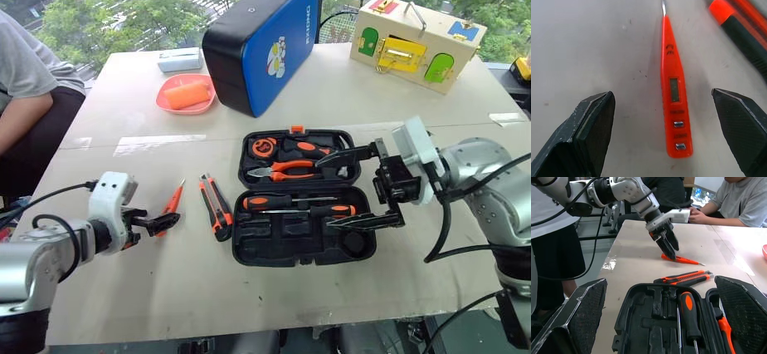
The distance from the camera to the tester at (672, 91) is 10.0 cm.
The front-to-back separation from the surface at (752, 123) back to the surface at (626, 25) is 4.8 cm.
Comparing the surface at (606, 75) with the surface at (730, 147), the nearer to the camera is the surface at (730, 147).
